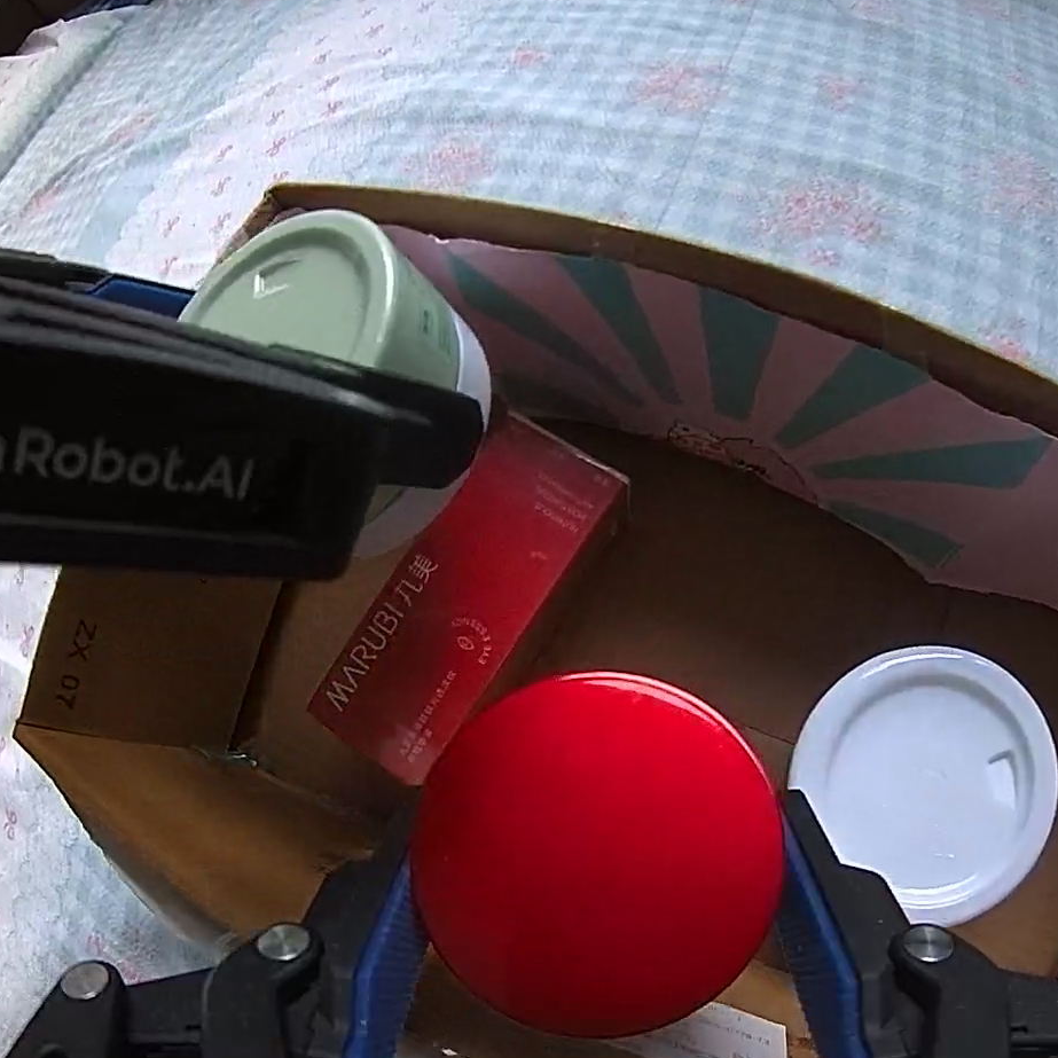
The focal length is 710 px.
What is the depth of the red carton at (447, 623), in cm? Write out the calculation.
Physical size: about 10.3 cm
Endpoints: (356, 752), (572, 447)
Apparent size = sqrt((572 - 356)^2 + (752 - 447)^2) = 374 px
Depth = focal length * physical size / apparent size = 710 * 10.3 / 374 = 19.6 cm
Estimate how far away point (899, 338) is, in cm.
12.8
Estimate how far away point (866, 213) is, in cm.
23.7
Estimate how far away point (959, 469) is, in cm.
15.2
